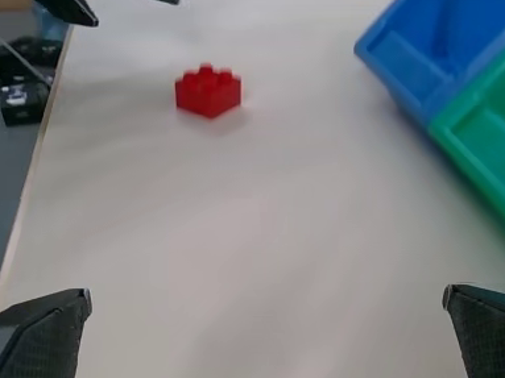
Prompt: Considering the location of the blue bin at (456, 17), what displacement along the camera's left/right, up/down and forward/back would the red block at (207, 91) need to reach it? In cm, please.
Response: right: 16.7 cm, up: 5.8 cm, forward: 2.1 cm

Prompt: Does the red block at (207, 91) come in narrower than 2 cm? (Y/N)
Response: N

